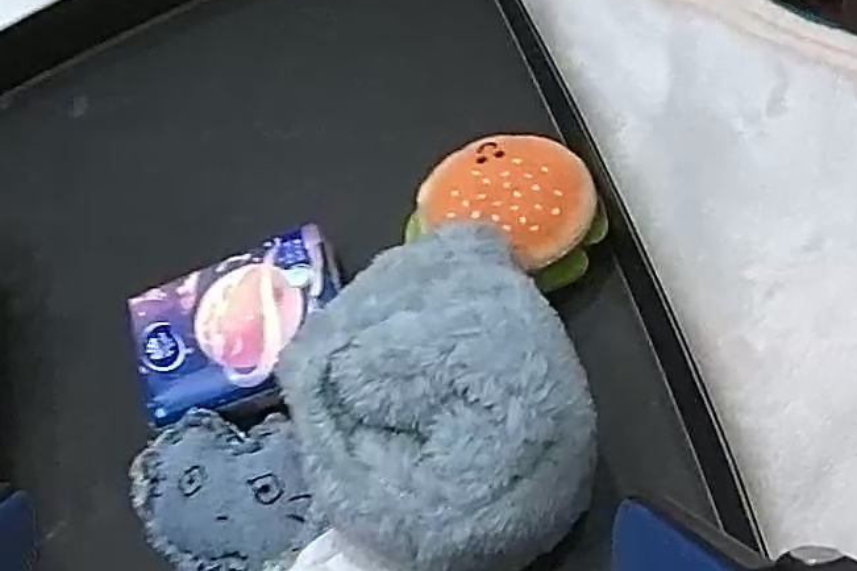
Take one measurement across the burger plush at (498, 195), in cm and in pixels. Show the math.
Real size ~ 5.7 cm
Endpoints: (429, 171), (606, 233)
Size in pixels = sqrt((606 - 429)**2 + (233 - 171)**2) = 188 px
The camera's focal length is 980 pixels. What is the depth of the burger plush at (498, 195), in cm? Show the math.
Depth = focal length * real size / size in pixels = 980 * 5.7 / 188 = 29.7 cm
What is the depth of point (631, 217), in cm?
29.7
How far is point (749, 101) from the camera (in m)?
0.299
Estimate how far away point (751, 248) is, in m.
0.277
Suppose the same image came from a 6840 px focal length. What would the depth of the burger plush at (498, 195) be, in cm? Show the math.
Depth = focal length * real size / size in pixels = 6840 * 5.7 / 188 = 207.4 cm
